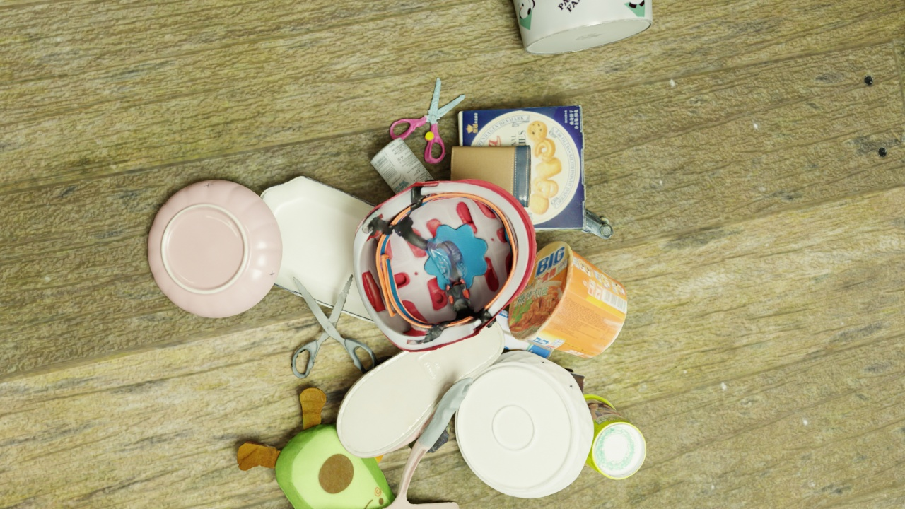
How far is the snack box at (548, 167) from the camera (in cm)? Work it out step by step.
Edge pixels: (458, 143), (583, 143)
Actual size parallel to the image plane ≈ 18.5 cm
Size in pixels = 583 − 458 = 125 px
Focal length ≈ 650 px
Depth = focal length × actual size ÷ size in pixels = 650 × 18.5 ÷ 125 = 96.2 cm
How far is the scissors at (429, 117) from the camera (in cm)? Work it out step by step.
Edge pixels: (440, 78), (397, 139)
Actual size parallel to the image plane ≈ 11.2 cm
Size in pixels = √((440 − 397)² + (139 − 78)²) = 75 px
Depth = focal length × actual size ÷ size in pixels = 650 × 11.2 ÷ 75 = 97.1 cm
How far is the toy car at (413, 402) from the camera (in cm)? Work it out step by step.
Edge pixels: (354, 443), (463, 367)
Actual size parallel to the image plane ≈ 19.3 cm
Size in pixels = √((463 − 354)² + (443 − 367)²) = 133 px
Depth = focal length × actual size ÷ size in pixels = 650 × 19.3 ÷ 133 = 94.3 cm
